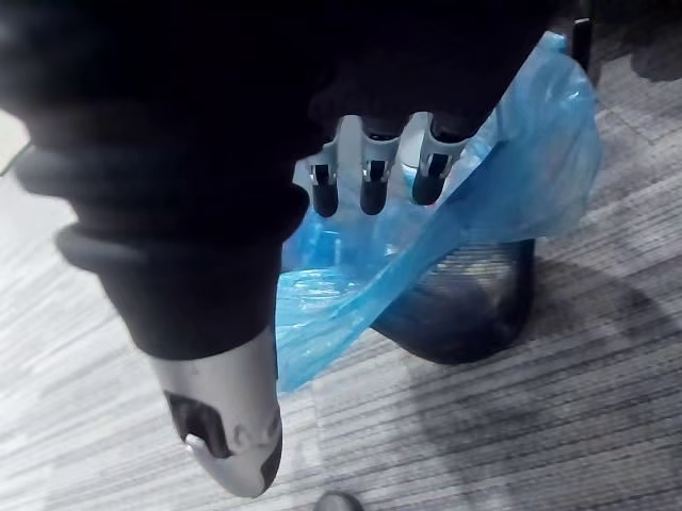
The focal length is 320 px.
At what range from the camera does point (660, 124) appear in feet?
1.338

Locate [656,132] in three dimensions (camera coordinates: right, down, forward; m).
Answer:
(0.412, -0.167, 0.405)

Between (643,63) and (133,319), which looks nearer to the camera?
(133,319)

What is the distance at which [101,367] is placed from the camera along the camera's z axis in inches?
28.22

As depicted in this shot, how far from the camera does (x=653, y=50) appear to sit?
428mm

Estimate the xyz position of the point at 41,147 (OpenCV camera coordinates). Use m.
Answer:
(-0.067, -0.027, 0.074)

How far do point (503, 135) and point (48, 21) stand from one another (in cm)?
17.6

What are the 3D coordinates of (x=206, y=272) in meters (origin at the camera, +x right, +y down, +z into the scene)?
(-0.037, 0.002, 0.094)

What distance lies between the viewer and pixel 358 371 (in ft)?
1.391

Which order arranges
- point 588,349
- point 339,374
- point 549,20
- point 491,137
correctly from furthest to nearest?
1. point 339,374
2. point 588,349
3. point 491,137
4. point 549,20

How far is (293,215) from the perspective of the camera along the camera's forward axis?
6.9 cm

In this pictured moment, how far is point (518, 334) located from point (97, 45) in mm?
407

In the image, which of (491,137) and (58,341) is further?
(58,341)

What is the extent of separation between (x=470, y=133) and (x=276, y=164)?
0.199 feet

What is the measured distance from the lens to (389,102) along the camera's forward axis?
65 mm

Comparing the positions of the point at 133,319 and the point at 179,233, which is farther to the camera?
the point at 133,319

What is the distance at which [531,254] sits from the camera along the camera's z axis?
37.9cm

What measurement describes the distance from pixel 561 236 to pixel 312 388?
1.212ft

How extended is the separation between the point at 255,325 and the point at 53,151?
7.4cm

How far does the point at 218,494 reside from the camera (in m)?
0.440

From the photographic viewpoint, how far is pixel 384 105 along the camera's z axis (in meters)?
0.066

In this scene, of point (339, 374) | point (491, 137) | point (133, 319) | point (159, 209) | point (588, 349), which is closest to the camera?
point (159, 209)
